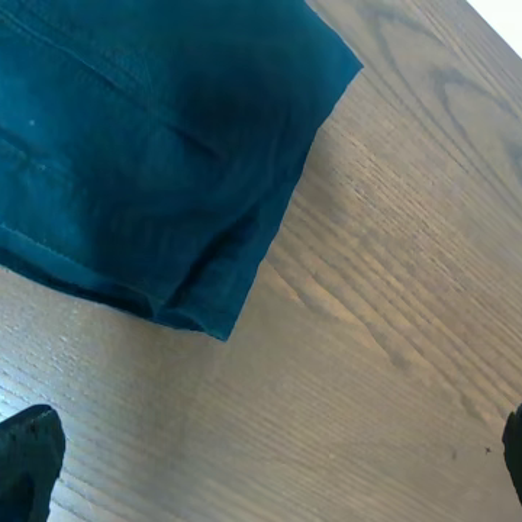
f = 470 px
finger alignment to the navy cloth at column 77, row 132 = left 11.2 centimeters, then up 2.4 centimeters
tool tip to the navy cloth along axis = 18.4 centimeters
